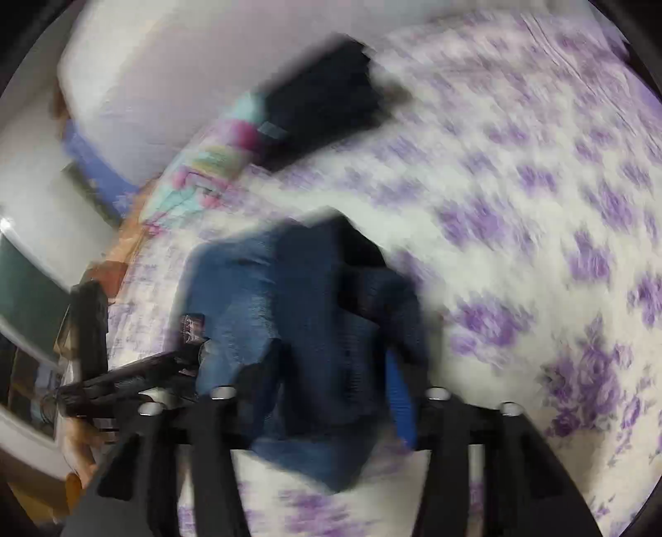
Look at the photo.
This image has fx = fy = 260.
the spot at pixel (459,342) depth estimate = 14.0 centimetres
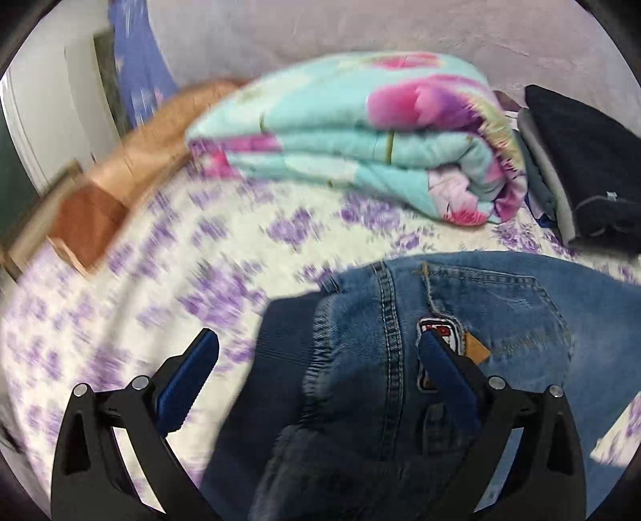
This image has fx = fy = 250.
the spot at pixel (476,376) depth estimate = 6.8 centimetres
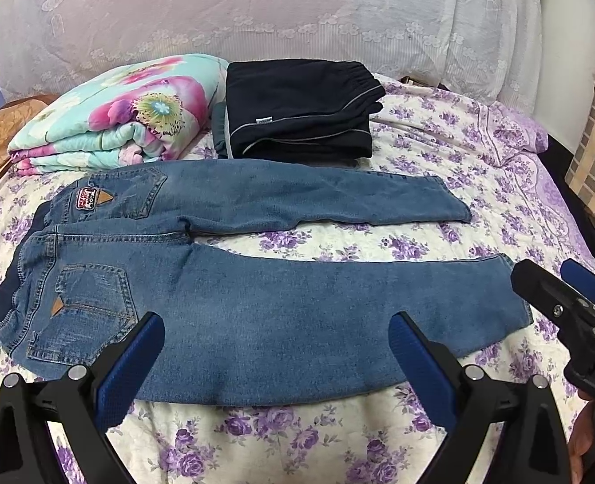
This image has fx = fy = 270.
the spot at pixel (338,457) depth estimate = 15.9 centimetres
